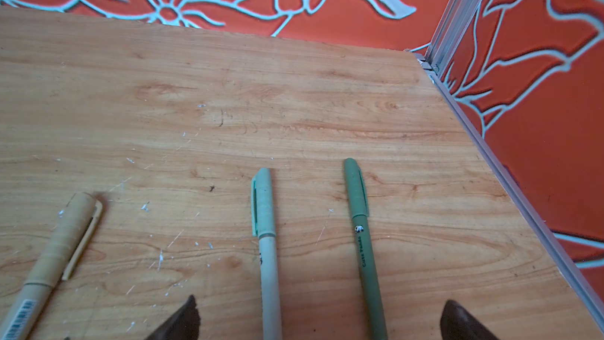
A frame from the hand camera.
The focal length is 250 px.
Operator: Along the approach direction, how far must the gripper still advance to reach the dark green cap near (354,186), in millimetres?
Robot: ~126 mm
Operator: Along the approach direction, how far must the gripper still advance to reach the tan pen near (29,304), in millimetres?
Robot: ~31 mm
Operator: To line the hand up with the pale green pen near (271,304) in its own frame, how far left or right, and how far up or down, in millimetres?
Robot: 28 mm left and 47 mm down
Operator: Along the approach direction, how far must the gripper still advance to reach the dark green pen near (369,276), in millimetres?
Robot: ~61 mm
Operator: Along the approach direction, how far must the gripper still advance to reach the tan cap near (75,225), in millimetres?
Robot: ~75 mm
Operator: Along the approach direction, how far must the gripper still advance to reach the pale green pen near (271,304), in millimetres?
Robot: ~40 mm
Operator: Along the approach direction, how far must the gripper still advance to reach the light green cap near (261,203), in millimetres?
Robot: ~99 mm
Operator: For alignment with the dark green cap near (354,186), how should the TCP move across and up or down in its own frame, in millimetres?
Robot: 33 mm right and 21 mm down
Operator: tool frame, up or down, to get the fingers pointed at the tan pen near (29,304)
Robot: down
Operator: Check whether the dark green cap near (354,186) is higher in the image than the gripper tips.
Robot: yes
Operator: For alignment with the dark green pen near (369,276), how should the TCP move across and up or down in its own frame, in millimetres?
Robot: 36 mm right and 50 mm down
